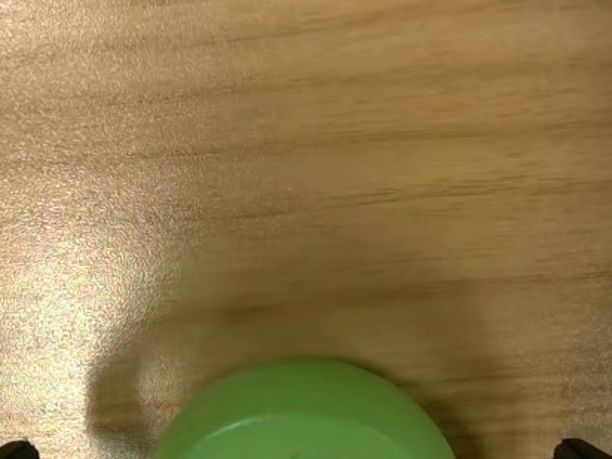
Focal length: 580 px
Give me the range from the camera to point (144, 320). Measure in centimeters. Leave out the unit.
10.2
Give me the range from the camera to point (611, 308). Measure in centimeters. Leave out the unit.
9.7
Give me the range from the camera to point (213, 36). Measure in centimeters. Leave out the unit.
9.4
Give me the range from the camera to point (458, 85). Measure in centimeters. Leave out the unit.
9.3
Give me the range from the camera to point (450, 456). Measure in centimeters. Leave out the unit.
9.1
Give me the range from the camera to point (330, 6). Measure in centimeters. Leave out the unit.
9.2
